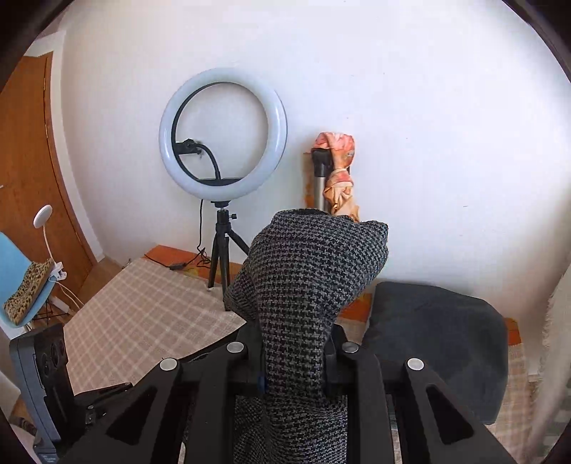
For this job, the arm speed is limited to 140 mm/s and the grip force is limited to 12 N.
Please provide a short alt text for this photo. A black robotic gripper holds crumpled dark grey fabric in a white-walled room.
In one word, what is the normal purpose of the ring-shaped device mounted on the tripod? Lighting
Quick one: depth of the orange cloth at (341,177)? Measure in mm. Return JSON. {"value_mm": 273}
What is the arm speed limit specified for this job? The arm speed limit is 140 mm/s.
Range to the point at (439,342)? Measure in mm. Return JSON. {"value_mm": 261}
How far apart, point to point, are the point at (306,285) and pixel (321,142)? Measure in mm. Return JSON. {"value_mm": 250}
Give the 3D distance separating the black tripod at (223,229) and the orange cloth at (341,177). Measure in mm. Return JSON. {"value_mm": 235}
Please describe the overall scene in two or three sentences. A black gripper is holding a bunched piece of dark grey fabric in an indoor room with white walls. Behind it, a ring-shaped light stands on a black tripod, and an orange cloth hangs from an upright object nearby. A brown door is visible at the left, and another dark item lies to the right.
